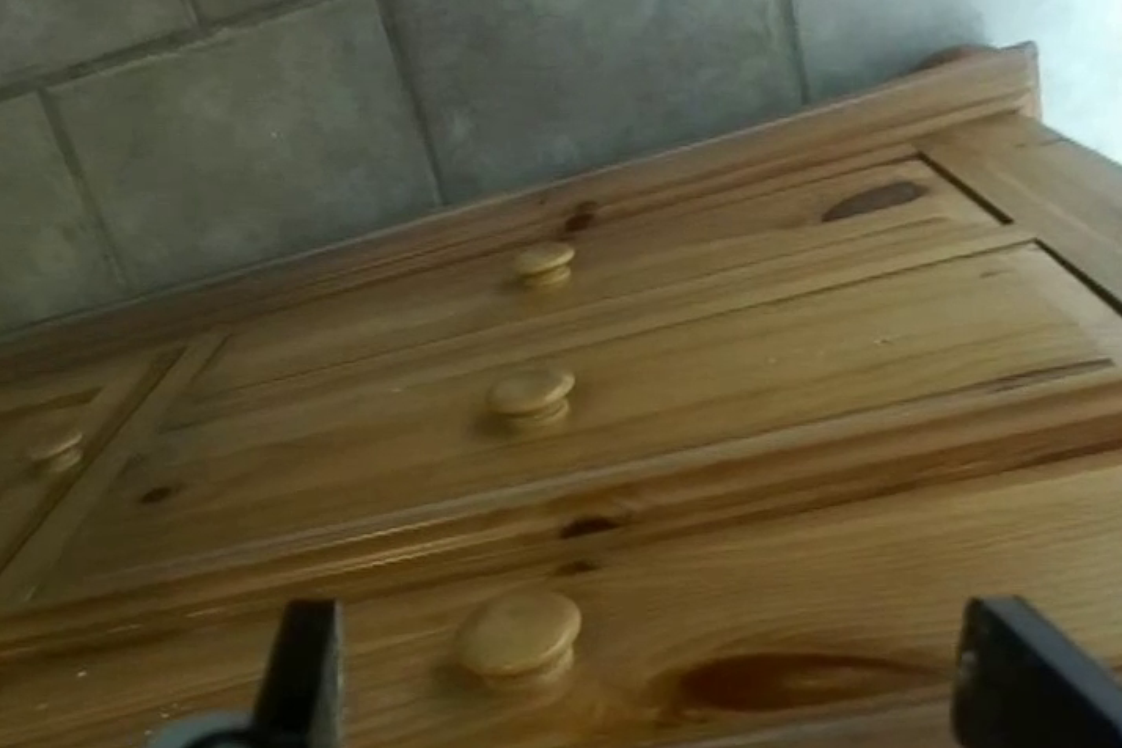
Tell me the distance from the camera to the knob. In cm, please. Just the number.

38.9

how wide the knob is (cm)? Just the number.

4.4

